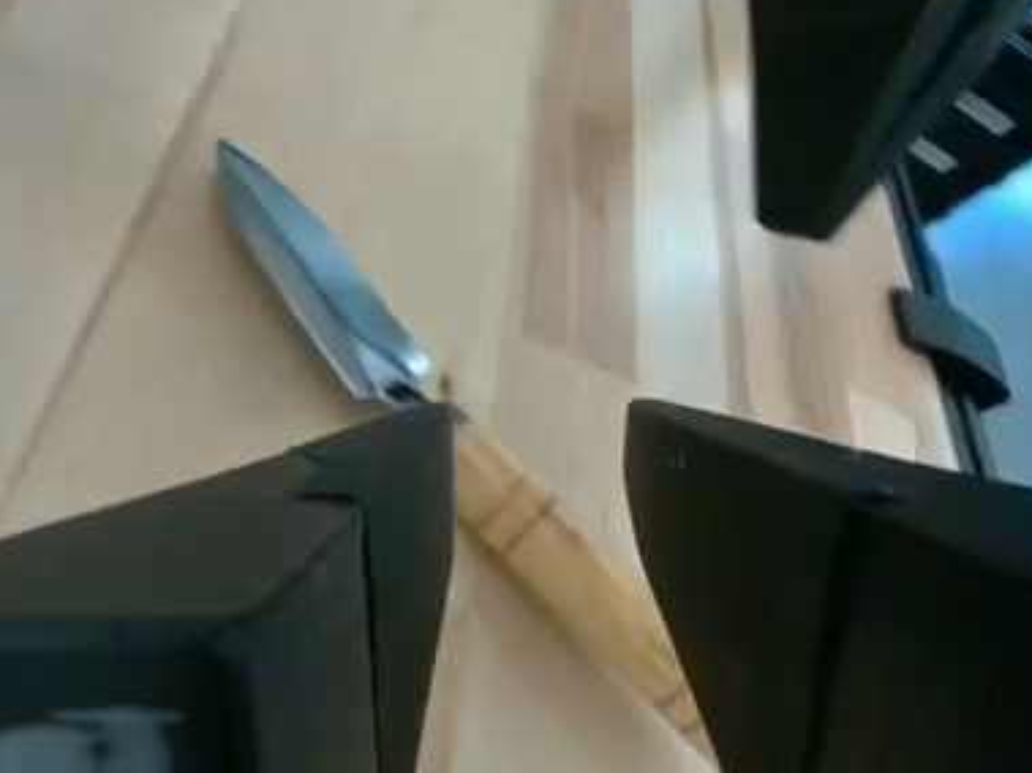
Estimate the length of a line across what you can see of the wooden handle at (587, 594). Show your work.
Physical span ≈ 1.6 cm
Edges: (560, 622), (616, 566)
Apparent span = √((616 - 560)² + (622 - 566)²) = 79 px
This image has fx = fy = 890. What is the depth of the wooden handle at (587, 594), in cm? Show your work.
Depth = focal length × physical span / apparent span = 890 × 1.6 / 79 = 18.0 cm
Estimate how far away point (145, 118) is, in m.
0.20
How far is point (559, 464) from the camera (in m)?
0.21
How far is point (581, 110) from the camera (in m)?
0.29
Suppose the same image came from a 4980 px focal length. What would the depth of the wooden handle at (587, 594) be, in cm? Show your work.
Depth = focal length × physical span / apparent span = 4980 × 1.6 / 79 = 100.9 cm
